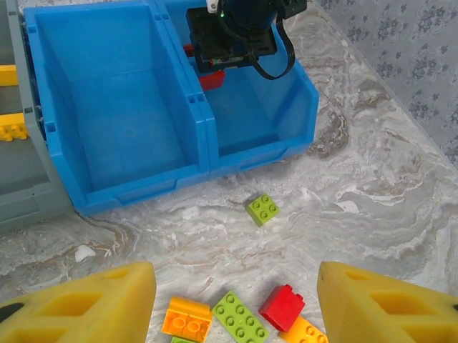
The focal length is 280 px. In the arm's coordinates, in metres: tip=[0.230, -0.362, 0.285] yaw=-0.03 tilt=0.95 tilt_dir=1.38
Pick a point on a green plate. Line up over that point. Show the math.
Green plate: pixel (240, 317)
Going straight down, the gripper lands at: (189, 306)
Gap right in the image: about 0.057 m
Gap up in the image: about -0.010 m
Image right, in the arm's axes = (cos(yaw), sin(yaw)) = (cos(-0.03), sin(-0.03)) = (1.000, -0.030)
Image up, in the arm's axes = (-sin(yaw), cos(yaw)) = (0.030, 1.000)
Move = gap right * image right + gap up * image up = 0.057 * (1.000, -0.030) + (-0.010) * (0.030, 1.000) = (0.057, -0.012) m
Goal = tip + move = (0.230, -0.362) + (0.057, -0.012) = (0.287, -0.374) m
Distance to move = sqrt(0.057^2 + (-0.012)^2) = 0.058 m
Lined up to begin with (within 0.02 m)? 0.058 >= 0.02, so no
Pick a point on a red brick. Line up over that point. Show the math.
Red brick: pixel (283, 308)
Going straight down, the gripper lands at: (189, 306)
Gap right in the image: about 0.103 m
Gap up in the image: about -0.001 m
Image right, in the arm's axes = (cos(yaw), sin(yaw)) = (cos(-0.03), sin(-0.03)) = (1.000, -0.030)
Image up, in the arm's axes = (-sin(yaw), cos(yaw)) = (0.030, 1.000)
Move = gap right * image right + gap up * image up = 0.103 * (1.000, -0.030) + (-0.001) * (0.030, 1.000) = (0.103, -0.004) m
Goal = tip + move = (0.230, -0.362) + (0.103, -0.004) = (0.333, -0.366) m
Distance to move = sqrt(0.103^2 + (-0.004)^2) = 0.103 m
Lined up to begin with (within 0.02 m)? 0.103 >= 0.02, so no
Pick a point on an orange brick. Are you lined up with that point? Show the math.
Orange brick: pixel (187, 319)
Going straight down, the gripper lands at: (189, 306)
Gap right in the image: about -0.001 m
Gap up in the image: about -0.012 m
Image right, in the arm's axes = (cos(yaw), sin(yaw)) = (cos(-0.03), sin(-0.03)) = (1.000, -0.030)
Image up, in the arm's axes = (-sin(yaw), cos(yaw)) = (0.030, 1.000)
Move = gap right * image right + gap up * image up = -0.001 * (1.000, -0.030) + (-0.012) * (0.030, 1.000) = (-0.001, -0.012) m
Goal = tip + move = (0.230, -0.362) + (-0.001, -0.012) = (0.229, -0.374) m
Distance to move = sqrt((-0.001)^2 + (-0.012)^2) = 0.012 m
Lined up (within 0.02 m)? 0.012 < 0.02, so yes
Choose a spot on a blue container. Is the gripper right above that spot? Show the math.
Blue container: pixel (201, 115)
Going straight down, the gripper lands at: (189, 306)
Gap right in the image: about -0.005 m (measured parallel to the ground, though from here the point appears right of the landing spot)
Gap up in the image: about 0.183 m
Image right, in the arm's axes = (cos(yaw), sin(yaw)) = (cos(-0.03), sin(-0.03)) = (1.000, -0.030)
Image up, in the arm's axes = (-sin(yaw), cos(yaw)) = (0.030, 1.000)
Move = gap right * image right + gap up * image up = -0.005 * (1.000, -0.030) + 0.183 * (0.030, 1.000) = (0.000, 0.183) m
Goal = tip + move = (0.230, -0.362) + (0.000, 0.183) = (0.230, -0.179) m
Distance to move = sqrt(0.000^2 + 0.183^2) = 0.183 m
Lined up (within 0.02 m)? 0.183 >= 0.02, so no
